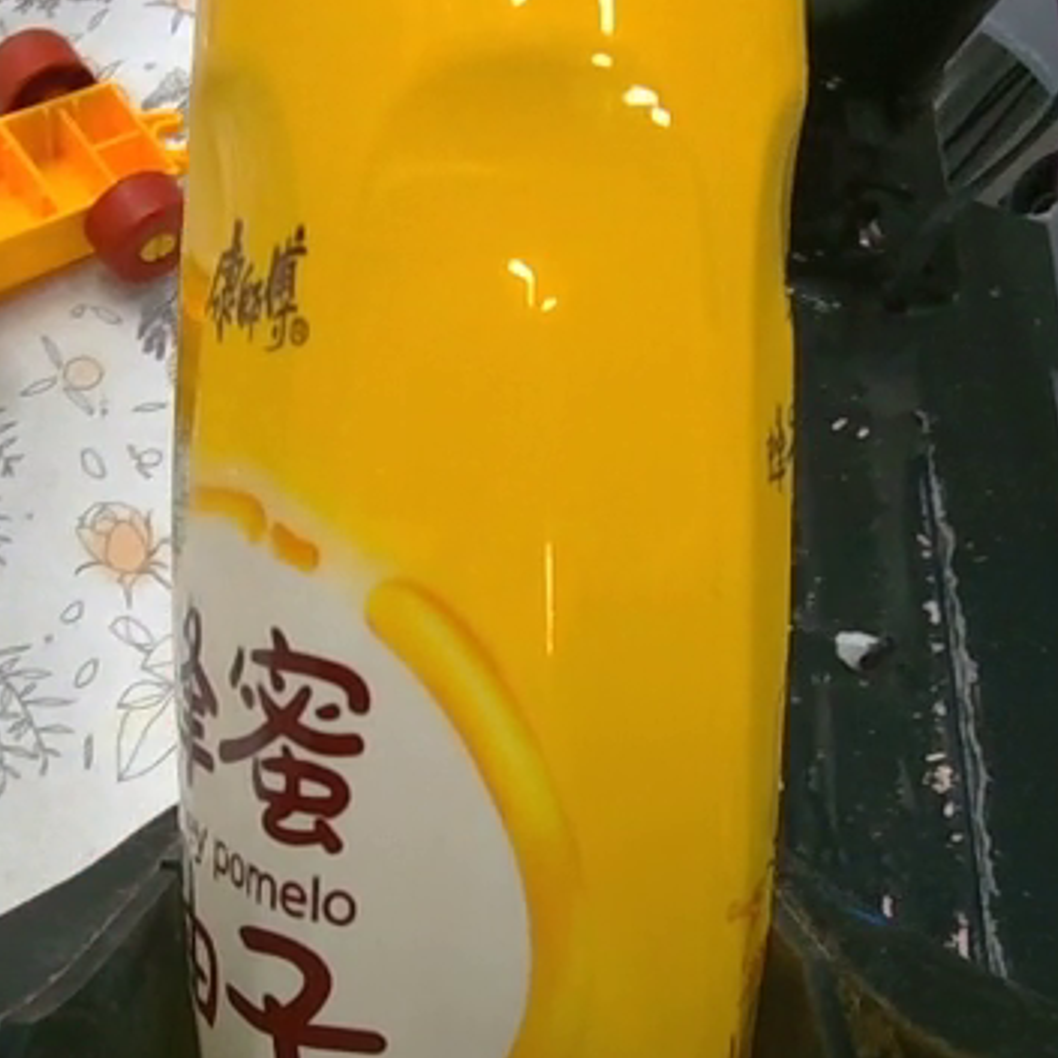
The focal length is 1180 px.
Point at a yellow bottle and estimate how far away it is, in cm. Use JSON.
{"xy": [485, 497], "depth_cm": 7.2}
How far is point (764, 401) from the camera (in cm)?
7.8
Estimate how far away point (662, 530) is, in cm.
7.5
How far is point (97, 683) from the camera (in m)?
0.274
